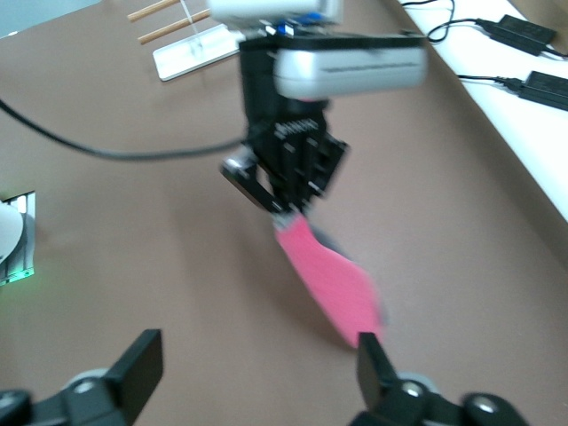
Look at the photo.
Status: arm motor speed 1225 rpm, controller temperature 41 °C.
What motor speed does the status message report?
The reported arm motor speed is 1225 rpm.

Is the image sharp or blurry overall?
Somewhat blurry

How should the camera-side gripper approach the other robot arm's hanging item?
Slowly, avoiding the other gripper

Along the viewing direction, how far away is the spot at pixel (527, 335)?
50.1 cm.

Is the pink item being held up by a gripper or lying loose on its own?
It is being held up by a gripper.

